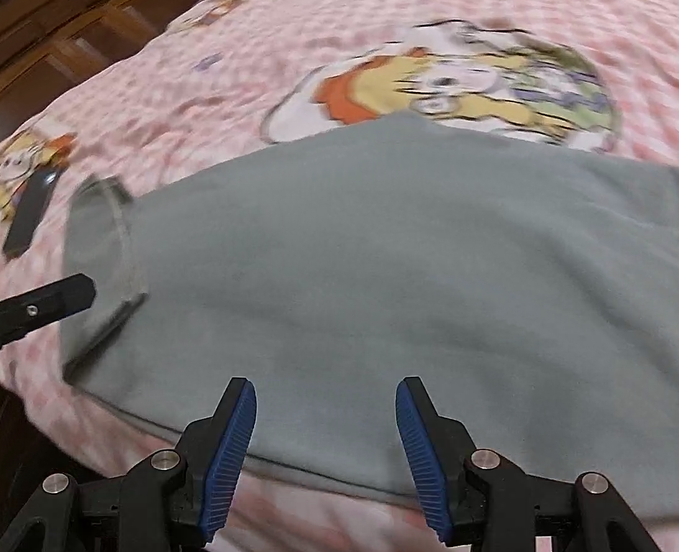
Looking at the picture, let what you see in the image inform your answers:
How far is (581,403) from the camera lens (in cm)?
12.1

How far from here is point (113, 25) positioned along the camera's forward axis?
897 millimetres

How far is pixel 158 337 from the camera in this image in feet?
0.707

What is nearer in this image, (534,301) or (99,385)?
(534,301)

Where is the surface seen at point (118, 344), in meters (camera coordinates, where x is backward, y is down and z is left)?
(-0.230, 0.046, 0.153)

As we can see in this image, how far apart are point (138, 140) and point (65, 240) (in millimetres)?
271

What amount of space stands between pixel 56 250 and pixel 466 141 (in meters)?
0.407

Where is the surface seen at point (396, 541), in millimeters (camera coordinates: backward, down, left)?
(-124, 105, -23)

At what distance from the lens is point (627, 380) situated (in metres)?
0.117

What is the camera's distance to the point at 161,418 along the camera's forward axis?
18.5 centimetres

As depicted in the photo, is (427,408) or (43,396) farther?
(43,396)

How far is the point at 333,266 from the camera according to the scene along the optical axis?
18.8cm

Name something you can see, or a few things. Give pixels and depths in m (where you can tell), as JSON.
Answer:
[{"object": "grey pants", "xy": [450, 275], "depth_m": 0.163}, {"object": "bed", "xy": [667, 58]}, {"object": "wooden headboard", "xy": [34, 26]}]

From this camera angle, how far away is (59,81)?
2.524 ft

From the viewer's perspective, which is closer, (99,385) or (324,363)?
(324,363)

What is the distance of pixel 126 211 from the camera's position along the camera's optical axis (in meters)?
0.283

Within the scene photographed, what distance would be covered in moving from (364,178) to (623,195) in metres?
0.142

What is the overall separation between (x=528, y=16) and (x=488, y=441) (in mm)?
430
